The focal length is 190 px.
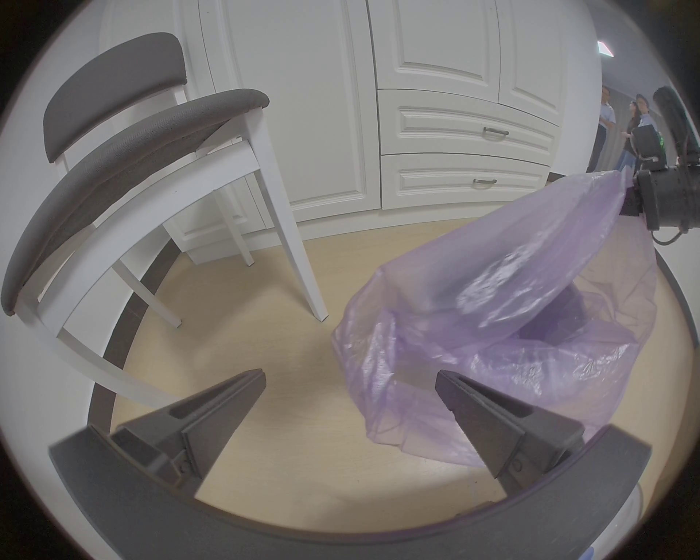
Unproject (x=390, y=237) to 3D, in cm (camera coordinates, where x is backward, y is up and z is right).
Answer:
(-63.9, 14.9, 14.6)

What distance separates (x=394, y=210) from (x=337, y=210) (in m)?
0.20

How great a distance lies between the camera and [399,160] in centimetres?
49.3

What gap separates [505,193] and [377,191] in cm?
54.2

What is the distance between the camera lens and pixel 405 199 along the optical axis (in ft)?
1.94

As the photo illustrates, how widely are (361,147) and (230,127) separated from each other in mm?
386

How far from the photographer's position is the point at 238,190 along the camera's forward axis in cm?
49.5

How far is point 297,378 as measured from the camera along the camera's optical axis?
358mm

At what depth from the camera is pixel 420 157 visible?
1.600ft

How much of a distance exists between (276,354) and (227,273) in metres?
0.40

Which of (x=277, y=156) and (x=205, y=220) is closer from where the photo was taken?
(x=277, y=156)

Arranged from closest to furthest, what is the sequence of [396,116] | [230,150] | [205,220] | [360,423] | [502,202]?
[230,150]
[360,423]
[396,116]
[205,220]
[502,202]

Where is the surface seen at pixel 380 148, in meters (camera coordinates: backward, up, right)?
(-0.466, 0.377, 0.090)

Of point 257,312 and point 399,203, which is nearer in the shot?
point 257,312

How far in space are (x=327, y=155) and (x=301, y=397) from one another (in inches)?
23.52

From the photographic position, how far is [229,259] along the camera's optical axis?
669mm

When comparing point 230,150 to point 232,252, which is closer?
point 230,150

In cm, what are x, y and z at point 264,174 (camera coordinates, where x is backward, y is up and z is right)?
(-20.0, 13.0, -10.2)

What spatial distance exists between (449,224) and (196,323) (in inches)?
37.18

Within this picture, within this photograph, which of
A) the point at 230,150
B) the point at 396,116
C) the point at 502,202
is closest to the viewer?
the point at 230,150

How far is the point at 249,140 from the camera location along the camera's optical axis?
167mm

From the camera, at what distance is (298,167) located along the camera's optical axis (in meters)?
0.48

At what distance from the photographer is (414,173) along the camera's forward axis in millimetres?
527
